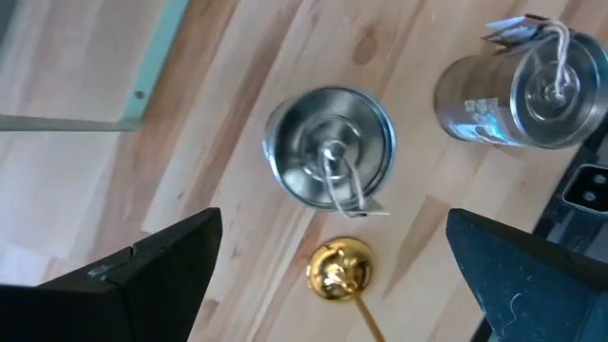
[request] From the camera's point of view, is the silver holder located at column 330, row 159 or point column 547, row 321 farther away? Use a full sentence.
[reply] As for point column 547, row 321 and the silver holder located at column 330, row 159, the farther away is the silver holder located at column 330, row 159.
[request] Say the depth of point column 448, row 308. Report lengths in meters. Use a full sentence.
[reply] Relative to the camera, point column 448, row 308 sits at a depth of 0.329 meters.
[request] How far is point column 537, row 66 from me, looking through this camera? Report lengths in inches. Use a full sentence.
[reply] In this image, the depth of point column 537, row 66 is roughly 7.8 inches.
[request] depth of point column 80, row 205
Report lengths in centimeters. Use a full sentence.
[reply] Relative to the camera, point column 80, row 205 sits at a depth of 24.8 centimeters.
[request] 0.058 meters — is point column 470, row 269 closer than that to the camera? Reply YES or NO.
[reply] NO.
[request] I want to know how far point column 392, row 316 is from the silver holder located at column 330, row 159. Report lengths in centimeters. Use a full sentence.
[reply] Point column 392, row 316 and the silver holder located at column 330, row 159 sit about 22.2 centimeters from each other.
